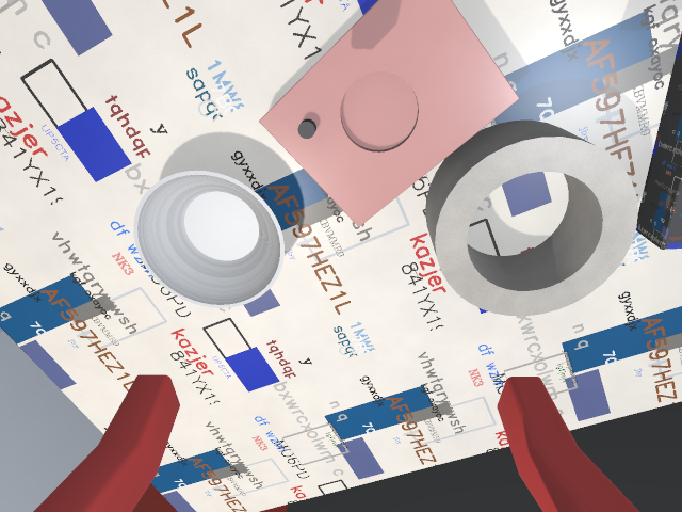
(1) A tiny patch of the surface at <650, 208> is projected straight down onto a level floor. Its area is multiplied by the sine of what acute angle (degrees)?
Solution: 0°
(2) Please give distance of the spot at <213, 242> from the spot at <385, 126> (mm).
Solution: 146 millimeters
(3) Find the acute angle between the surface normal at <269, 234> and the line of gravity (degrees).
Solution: 53°
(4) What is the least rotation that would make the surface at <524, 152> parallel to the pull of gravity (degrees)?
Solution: 90°
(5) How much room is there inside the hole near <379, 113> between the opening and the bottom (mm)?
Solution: 5 millimeters
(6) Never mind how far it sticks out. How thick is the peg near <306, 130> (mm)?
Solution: 10 millimeters
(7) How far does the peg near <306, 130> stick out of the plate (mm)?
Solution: 8 millimeters
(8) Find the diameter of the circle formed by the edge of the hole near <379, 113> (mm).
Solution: 45 millimeters
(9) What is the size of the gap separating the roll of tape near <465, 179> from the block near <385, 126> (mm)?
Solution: 6 millimeters
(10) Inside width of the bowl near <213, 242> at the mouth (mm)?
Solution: 93 millimeters
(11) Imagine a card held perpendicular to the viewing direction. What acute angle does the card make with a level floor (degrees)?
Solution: 27°
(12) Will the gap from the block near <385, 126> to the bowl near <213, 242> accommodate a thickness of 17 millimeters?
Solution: yes
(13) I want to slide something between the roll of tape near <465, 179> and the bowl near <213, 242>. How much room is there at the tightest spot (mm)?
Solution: 93 millimeters
